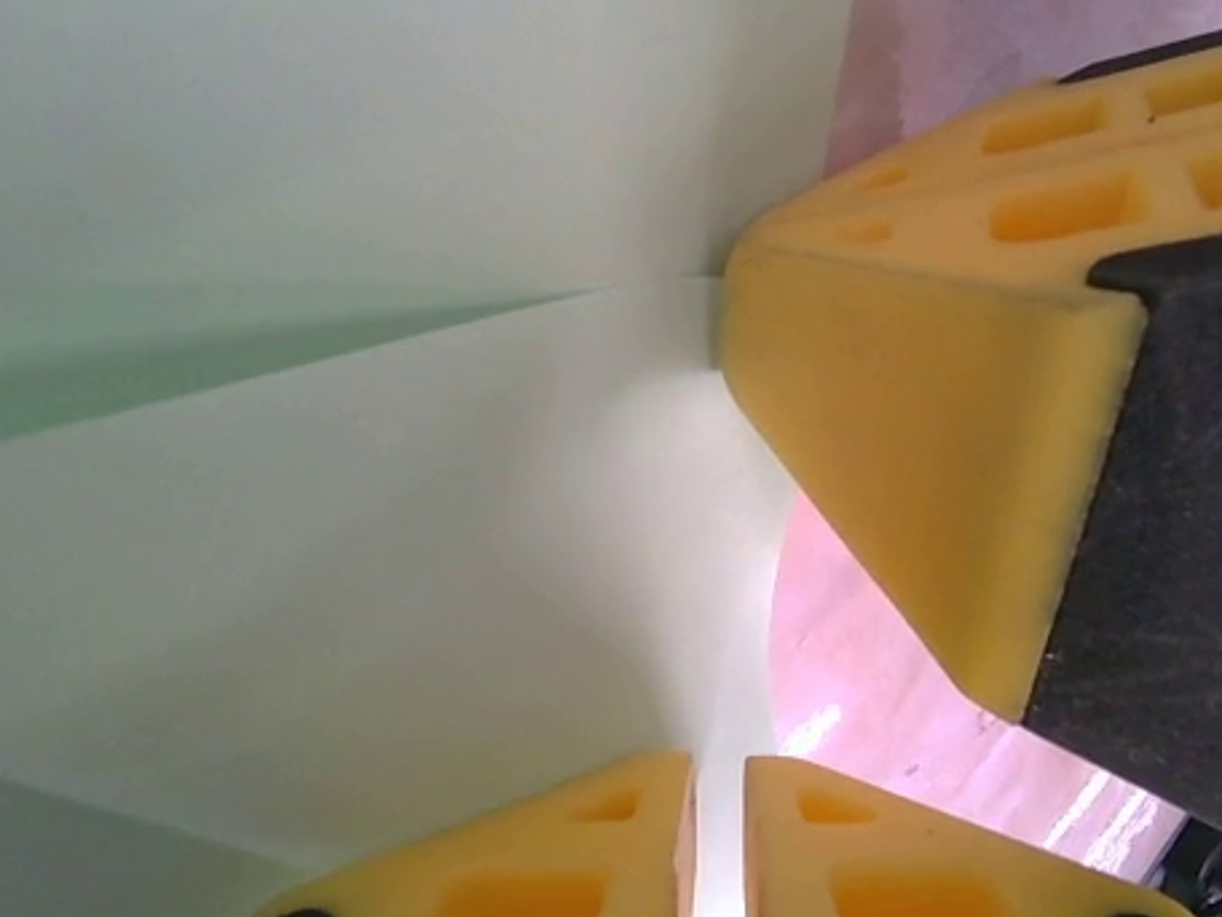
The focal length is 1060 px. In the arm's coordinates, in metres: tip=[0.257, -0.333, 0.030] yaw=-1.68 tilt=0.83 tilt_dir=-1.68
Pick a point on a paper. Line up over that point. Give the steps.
Paper: pixel (357, 116)
Spot straight below the gripper: (593, 712)
Gap right in the image ≈ -0.017 m
Gap up in the image ≈ 0.061 m
Image right, in the arm's axes = (cos(yaw), sin(yaw)) = (cos(-1.68), sin(-1.68)) = (-0.109, -0.994)
Image up, in the arm's axes = (-sin(yaw), cos(yaw)) = (0.994, -0.109)
Move = gap right × image right + gap up × image up = -0.017 × (-0.109, -0.994) + 0.061 × (0.994, -0.109) = (0.062, 0.010) m
Goal = tip + move = (0.257, -0.333) + (0.062, 0.010) = (0.319, -0.323) m
Length of the move = √(0.062² + 0.010²) = 0.063 m
Already lined up (within 0.02 m)? 0.063 ≥ 0.02, so no
